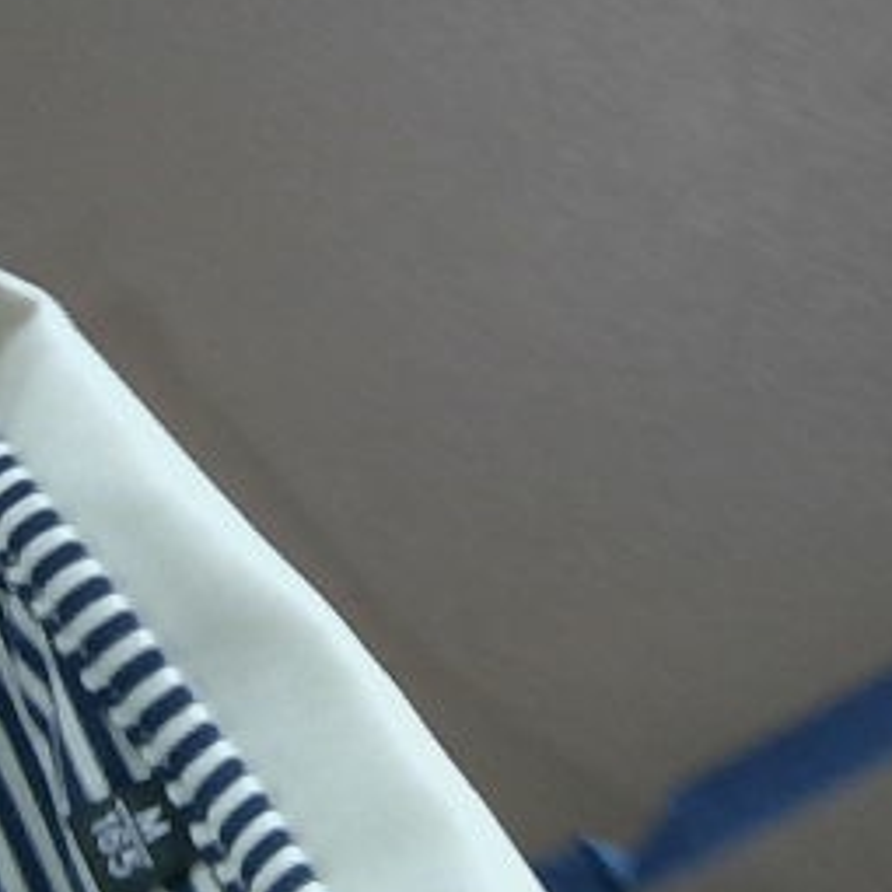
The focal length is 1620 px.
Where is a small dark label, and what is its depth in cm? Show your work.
Pixel: (134, 841)
Edges: (113, 800), (157, 887)
Apparent size = √((157 − 113)² + (887 − 800)²) = 97 px
Real size ≈ 1.2 cm
Distance = focal length × real size ÷ apparent size = 1620 × 1.2 ÷ 97 = 20.0 cm
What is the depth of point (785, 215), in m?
0.230
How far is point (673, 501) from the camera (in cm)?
21.8
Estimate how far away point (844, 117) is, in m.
0.234
